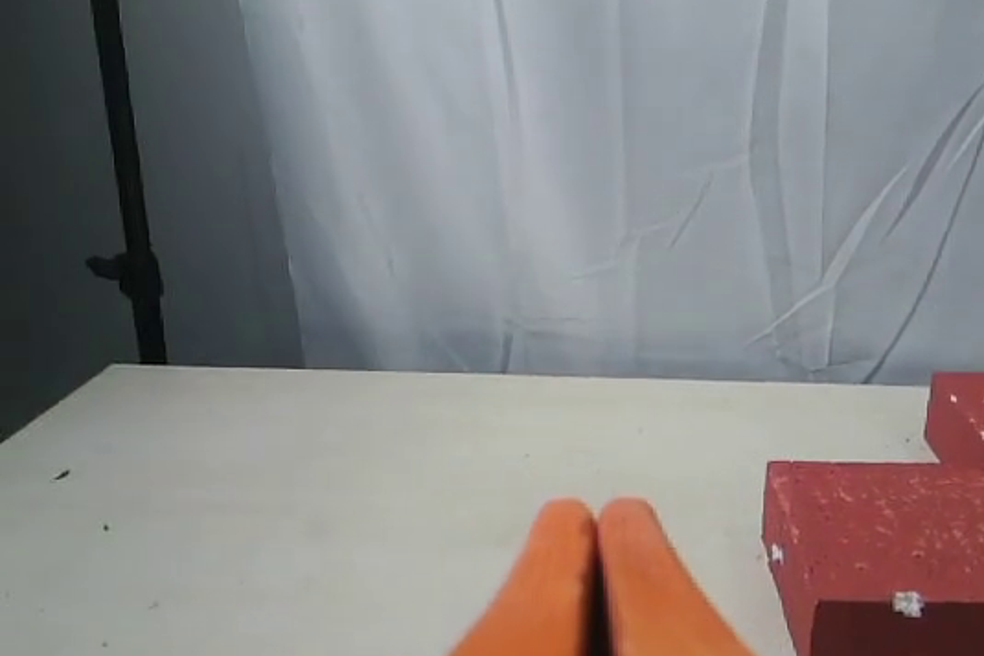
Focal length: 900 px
Q1. How far does the end brick at column 957, row 565 sit from the gripper fingertips?
A1. ~339 millimeters

